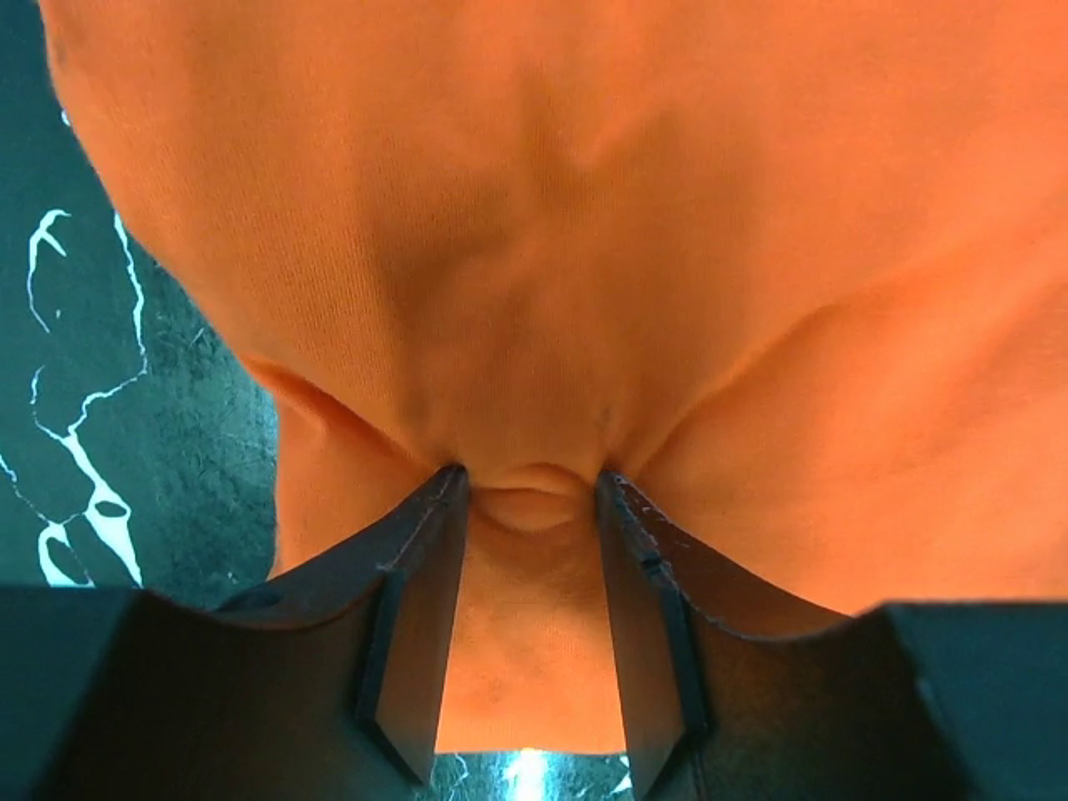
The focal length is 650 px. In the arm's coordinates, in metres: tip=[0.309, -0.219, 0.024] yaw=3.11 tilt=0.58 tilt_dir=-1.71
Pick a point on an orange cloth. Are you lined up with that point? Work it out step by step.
Orange cloth: at (728, 251)
Going straight down, the gripper lands at: (528, 490)
Offset right in the picture ≈ 0.036 m
Offset up in the picture ≈ 0.055 m
Picture right, in the arm's axes = (cos(yaw), sin(yaw)) = (cos(3.11), sin(3.11)) = (-1.000, 0.032)
Picture up, in the arm's axes = (-sin(yaw), cos(yaw)) = (-0.032, -1.000)
Move = offset right × picture right + offset up × picture up = 0.036 × (-1.000, 0.032) + 0.055 × (-0.032, -1.000) = (-0.038, -0.054) m
Goal = tip + move = (0.309, -0.219) + (-0.038, -0.054) = (0.271, -0.273) m
Distance to move = √((-0.038)² + (-0.054)²) = 0.066 m
Lined up (within 0.02 m)? 0.066 ≥ 0.02, so no
